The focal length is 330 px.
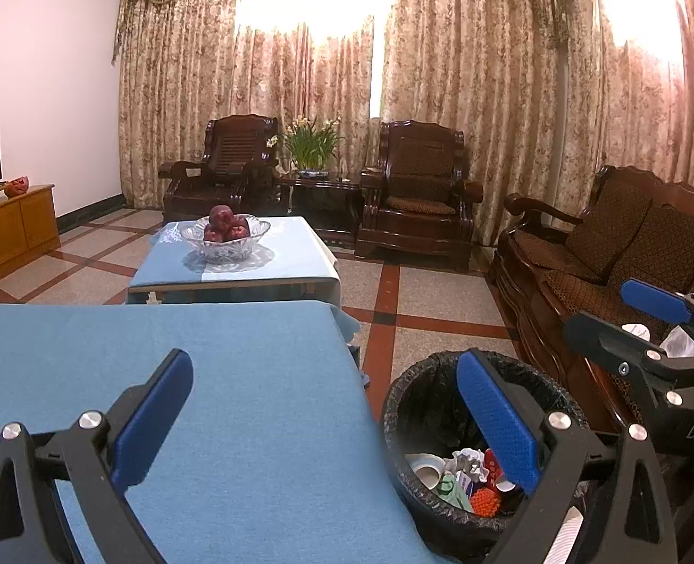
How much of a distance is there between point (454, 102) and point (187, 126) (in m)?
2.667

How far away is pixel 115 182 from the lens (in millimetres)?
3175

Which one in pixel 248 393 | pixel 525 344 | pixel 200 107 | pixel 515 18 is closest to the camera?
pixel 248 393

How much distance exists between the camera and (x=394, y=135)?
2530 mm

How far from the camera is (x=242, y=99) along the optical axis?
8.717 feet

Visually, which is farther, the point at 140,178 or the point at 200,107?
the point at 140,178

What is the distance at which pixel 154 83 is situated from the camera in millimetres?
2697

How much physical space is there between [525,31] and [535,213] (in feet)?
6.321

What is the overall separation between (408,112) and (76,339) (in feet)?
9.235

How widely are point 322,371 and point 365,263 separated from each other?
1716 mm

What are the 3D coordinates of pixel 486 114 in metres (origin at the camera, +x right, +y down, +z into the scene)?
(1.249, -1.446, 2.412)

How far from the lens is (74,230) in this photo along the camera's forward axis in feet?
8.294

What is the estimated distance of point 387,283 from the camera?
78.01 inches

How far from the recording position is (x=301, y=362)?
1.799 feet

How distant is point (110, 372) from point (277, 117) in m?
2.797

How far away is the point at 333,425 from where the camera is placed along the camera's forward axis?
1.418 feet

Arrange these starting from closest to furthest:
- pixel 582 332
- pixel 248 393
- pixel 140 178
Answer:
pixel 582 332 → pixel 248 393 → pixel 140 178

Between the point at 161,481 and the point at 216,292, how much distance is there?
562mm

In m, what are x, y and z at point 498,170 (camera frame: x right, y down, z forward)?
(1.347, -0.956, 2.550)

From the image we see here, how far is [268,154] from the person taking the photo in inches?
104.34

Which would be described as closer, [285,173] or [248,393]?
[248,393]

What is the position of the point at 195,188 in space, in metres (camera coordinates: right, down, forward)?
(-1.301, -0.795, 2.523)

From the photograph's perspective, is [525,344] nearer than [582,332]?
No
